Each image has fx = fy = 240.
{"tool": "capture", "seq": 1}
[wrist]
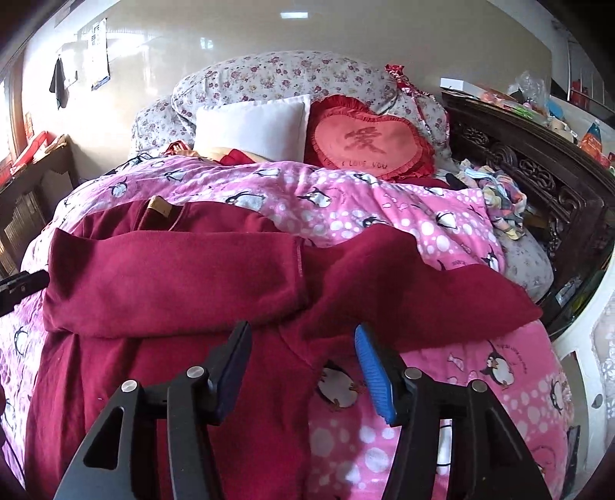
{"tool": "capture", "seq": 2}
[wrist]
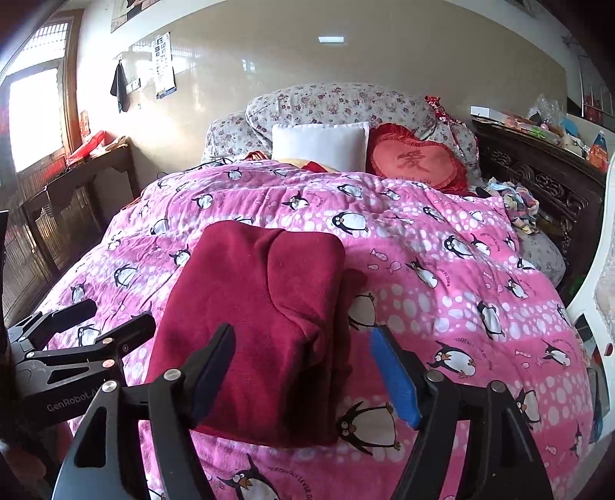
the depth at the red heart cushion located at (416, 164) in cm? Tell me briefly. Roughly 75.7 cm.
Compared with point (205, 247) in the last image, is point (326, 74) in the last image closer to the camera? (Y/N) N
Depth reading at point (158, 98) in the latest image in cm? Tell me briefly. About 113.6 cm from the camera.
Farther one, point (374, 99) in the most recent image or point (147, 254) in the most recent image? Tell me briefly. Point (374, 99) in the most recent image is further.
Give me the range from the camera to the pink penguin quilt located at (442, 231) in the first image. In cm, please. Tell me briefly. Roughly 29.5 cm from the viewpoint.
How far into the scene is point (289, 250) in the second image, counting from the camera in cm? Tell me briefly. I'd say 25.3 cm.
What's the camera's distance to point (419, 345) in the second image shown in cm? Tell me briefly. 22.1 cm or so.
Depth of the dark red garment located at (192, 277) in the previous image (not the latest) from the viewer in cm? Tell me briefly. Estimated at 17.5 cm.
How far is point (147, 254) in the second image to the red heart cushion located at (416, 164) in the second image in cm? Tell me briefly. About 89.0 cm.
